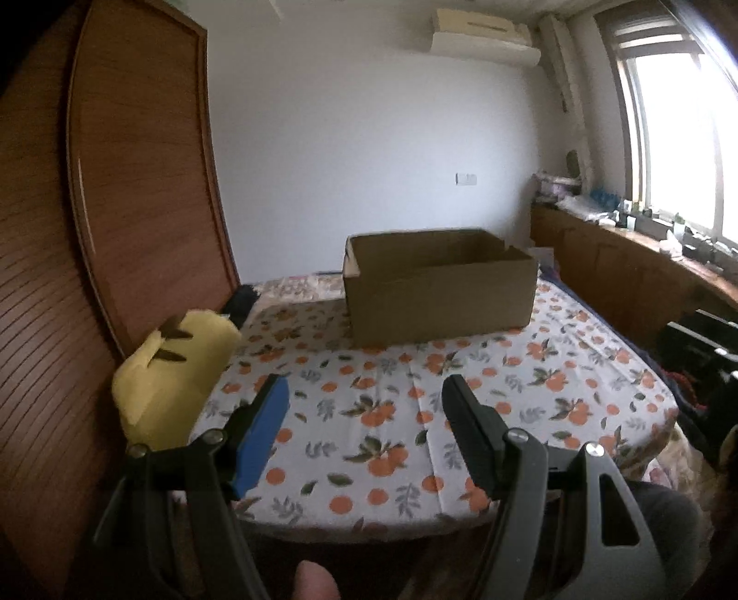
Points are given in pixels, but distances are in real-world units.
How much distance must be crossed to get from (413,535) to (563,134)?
2804mm

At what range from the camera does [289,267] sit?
224.4 cm

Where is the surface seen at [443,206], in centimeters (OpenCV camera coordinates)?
(59.4, -77.2, 203.1)

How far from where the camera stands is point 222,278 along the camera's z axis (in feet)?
3.627

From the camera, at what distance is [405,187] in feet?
6.470

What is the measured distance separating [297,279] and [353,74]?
5.214 feet

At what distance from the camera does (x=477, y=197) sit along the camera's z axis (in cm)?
199.2

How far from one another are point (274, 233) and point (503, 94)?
2188 mm

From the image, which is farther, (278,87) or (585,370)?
(278,87)

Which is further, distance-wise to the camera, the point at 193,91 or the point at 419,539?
the point at 193,91

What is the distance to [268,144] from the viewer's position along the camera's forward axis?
178.8cm

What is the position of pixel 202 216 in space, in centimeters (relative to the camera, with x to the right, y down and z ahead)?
(-64.5, -35.5, 94.9)

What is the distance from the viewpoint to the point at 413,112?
170.5 cm

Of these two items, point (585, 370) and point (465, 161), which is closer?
point (585, 370)

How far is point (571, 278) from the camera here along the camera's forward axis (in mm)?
1611

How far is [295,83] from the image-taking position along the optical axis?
1.571m

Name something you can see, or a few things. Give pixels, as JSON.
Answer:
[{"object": "window", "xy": [683, 138]}]

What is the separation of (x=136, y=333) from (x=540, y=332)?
0.923 m
